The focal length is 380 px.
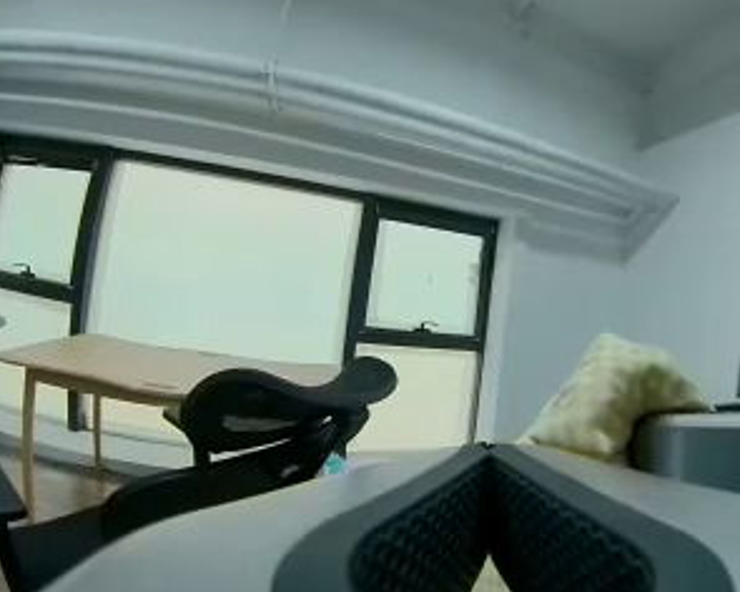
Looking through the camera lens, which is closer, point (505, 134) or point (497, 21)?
point (505, 134)

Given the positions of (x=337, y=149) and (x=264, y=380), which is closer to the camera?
(x=264, y=380)

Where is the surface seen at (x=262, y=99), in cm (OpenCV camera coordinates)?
(-57.7, -95.9, 180.2)

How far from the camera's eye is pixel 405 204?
255.7cm

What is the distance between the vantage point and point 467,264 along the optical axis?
2.668 metres

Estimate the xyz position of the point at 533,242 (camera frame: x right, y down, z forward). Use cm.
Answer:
(111.7, -37.4, 243.3)

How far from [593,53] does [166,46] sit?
293.2 centimetres

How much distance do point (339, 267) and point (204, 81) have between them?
1336mm

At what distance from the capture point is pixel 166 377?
153.9 cm

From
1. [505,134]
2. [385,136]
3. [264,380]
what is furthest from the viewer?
[385,136]

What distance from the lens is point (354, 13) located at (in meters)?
2.080

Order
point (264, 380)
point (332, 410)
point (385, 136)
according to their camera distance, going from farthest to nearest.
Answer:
point (385, 136), point (332, 410), point (264, 380)

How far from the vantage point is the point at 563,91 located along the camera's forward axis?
2.312m

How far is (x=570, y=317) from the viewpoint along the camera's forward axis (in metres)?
2.499

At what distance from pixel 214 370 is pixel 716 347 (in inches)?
110.54

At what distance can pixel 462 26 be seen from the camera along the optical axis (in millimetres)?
2182

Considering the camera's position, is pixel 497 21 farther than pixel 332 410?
Yes

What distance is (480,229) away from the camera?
2.646 m

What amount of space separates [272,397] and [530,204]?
2.419 metres

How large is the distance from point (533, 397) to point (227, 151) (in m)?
2.537

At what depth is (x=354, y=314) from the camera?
2.533 meters

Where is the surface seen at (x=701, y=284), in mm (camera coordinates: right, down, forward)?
(2112, -41, 1838)

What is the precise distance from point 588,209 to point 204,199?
266.9 centimetres
